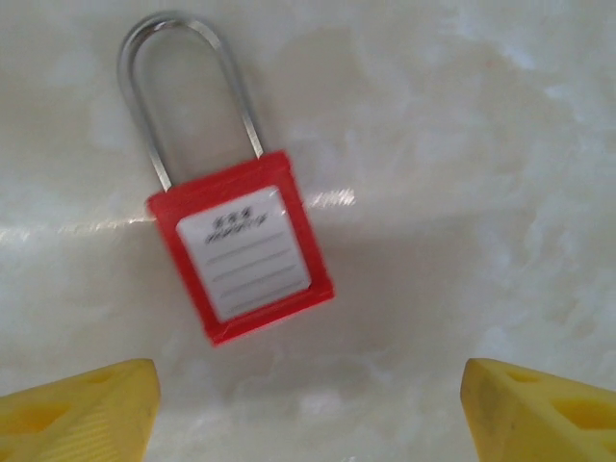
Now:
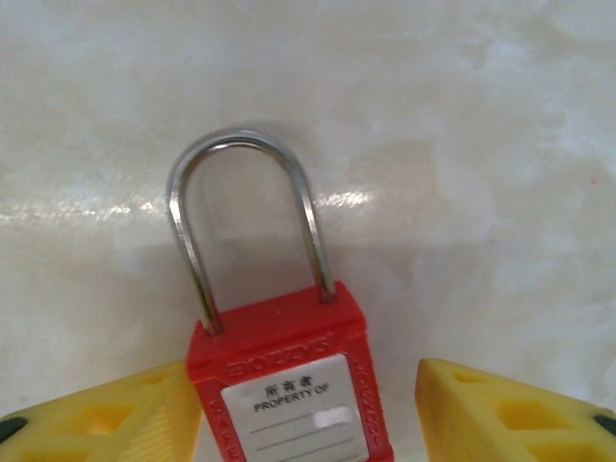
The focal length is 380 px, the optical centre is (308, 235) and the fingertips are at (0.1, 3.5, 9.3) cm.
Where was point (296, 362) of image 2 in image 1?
[236, 194]
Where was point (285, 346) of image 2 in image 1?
[226, 181]
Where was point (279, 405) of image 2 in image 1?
[227, 236]
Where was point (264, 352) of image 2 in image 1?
[209, 186]
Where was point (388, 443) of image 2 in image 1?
[325, 274]
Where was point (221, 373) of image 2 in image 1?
[177, 207]
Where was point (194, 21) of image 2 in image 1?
out of view
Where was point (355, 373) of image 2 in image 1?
[287, 203]
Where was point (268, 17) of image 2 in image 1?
out of view
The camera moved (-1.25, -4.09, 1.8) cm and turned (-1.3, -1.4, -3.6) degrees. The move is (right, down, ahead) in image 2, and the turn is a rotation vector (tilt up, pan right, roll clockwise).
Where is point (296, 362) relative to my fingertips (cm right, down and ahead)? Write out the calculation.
Same point in image 1: (236, 194)
Lens distortion: small
Corrected for the turn = (236, 194) rotated by (1.3, 1.4, 3.6) degrees = (248, 181)
Disparity in y = 181 - 362 = -181 px
Pixels from centre = 181 - 235 = -54 px
Depth = (focal length * move down - pixels from centre * move ahead) / disparity = (380 * (-4.09) - (-54) * 1.8) / (-181) = (-1554.2 - (-97.2)) / (-181) = -1457 / (-181) = 8.0 cm
Right of the camera = (x - centre x) * depth / focal length = (296 - 308) * 8.0 / 380 = -0.3 cm
Down from the camera = (y - centre y) * depth / focal length = (362 - 235) * 8.0 / 380 = 2.7 cm
From the fingertips = (right, down, depth) - fingertips = (-0.3, 2.7, 8.0) - (0.1, 3.5, 9.3) = (-0.4, -0.8, -1.3) cm
Between the fingers? maybe
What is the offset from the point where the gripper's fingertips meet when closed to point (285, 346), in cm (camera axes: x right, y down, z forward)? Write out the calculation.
Same point in image 1: (226, 181)
Lens distortion: small
Corrected for the turn = (226, 181) rotated by (1.3, 1.4, 3.6) degrees = (239, 168)
Disparity in y = 168 - 346 = -178 px
Pixels from centre = 168 - 235 = -67 px
Depth = (focal length * move down - pixels from centre * move ahead) / disparity = (380 * (-4.09) - (-67) * 1.8) / (-178) = (-1554.2 - (-120.6)) / (-178) = -1433.6 / (-178) = 8.1 cm
Right of the camera = (x - centre x) * depth / focal length = (285 - 308) * 8.1 / 380 = -0.5 cm
Down from the camera = (y - centre y) * depth / focal length = (346 - 235) * 8.1 / 380 = 2.4 cm
From the fingertips = (right, down, depth) - fingertips = (-0.5, 2.4, 8.1) - (0.1, 3.5, 9.3) = (-0.6, -1.1, -1.2) cm
Between the fingers? maybe
